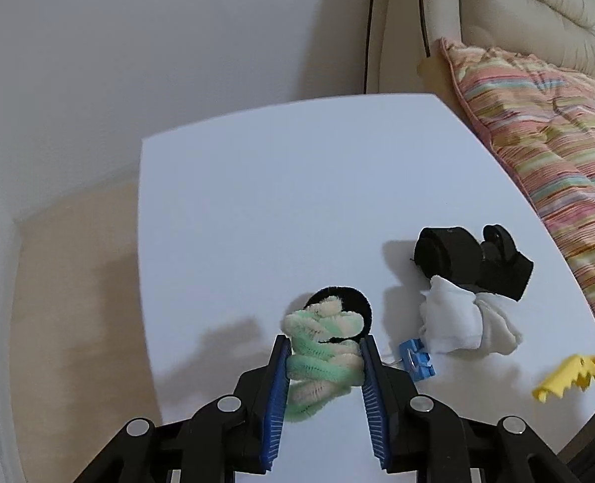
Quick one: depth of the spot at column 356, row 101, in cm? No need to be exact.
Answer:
31 centimeters
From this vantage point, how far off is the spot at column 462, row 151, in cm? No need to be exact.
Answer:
27 centimeters
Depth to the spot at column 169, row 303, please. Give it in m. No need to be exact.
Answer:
0.18 meters
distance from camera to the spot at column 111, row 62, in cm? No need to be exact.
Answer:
58 centimeters
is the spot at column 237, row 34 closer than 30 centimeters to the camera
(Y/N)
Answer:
N
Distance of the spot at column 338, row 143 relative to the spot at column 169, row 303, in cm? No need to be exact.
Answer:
19 centimeters
